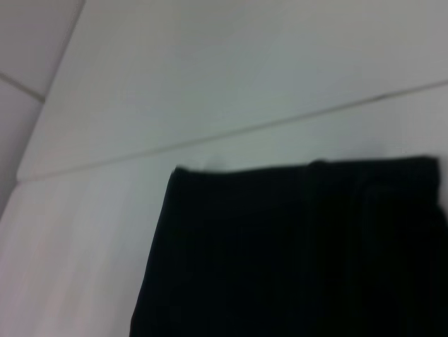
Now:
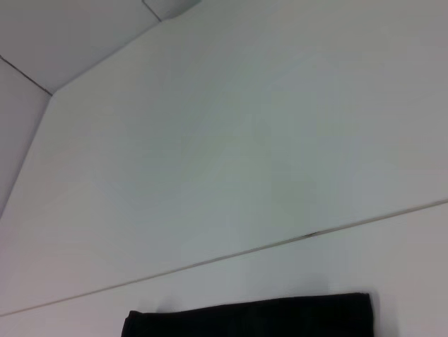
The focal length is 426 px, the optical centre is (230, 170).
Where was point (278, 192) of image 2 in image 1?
[344, 55]
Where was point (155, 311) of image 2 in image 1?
[201, 170]
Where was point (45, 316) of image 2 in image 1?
[95, 172]
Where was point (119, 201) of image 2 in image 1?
[169, 67]
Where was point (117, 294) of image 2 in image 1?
[164, 155]
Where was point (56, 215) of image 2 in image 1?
[105, 81]
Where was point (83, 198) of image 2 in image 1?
[131, 64]
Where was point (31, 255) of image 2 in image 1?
[81, 118]
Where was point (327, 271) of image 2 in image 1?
[391, 136]
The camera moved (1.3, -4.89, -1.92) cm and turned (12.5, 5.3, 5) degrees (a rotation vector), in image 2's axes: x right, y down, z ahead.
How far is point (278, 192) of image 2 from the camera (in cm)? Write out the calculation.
In image 1: (344, 55)
Lens distortion: small
Without the rotation = (344, 55) rotated by (-12.5, -5.3, -5) degrees = (293, 145)
Disparity in y = 145 - 192 = -47 px
Pixels from centre = 145 - 170 = -25 px
Depth = (focal length * move down - pixels from centre * move ahead) / disparity = (426 * (-4.89) - (-25) * (-1.92)) / (-47) = (-2083.14 - 48) / (-47) = -2131.14 / (-47) = 45.3 cm
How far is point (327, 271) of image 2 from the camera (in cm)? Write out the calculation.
In image 1: (391, 136)
Lens distortion: small
Without the rotation = (391, 136) rotated by (-12.5, -5.3, -5) degrees = (348, 217)
Disparity in y = 217 - 271 = -54 px
Pixels from centre = 217 - 170 = 47 px
Depth = (focal length * move down - pixels from centre * move ahead) / disparity = (426 * (-4.89) - 47 * (-1.92)) / (-54) = (-2083.14 - (-90.24)) / (-54) = -1992.9 / (-54) = 36.9 cm
